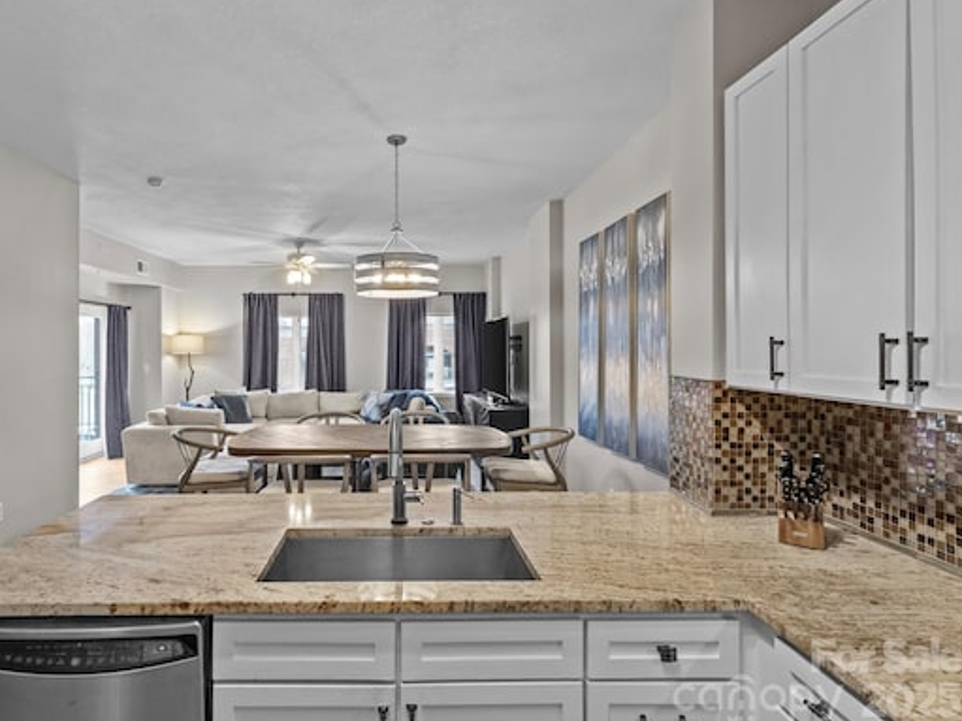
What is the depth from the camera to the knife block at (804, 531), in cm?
174.7
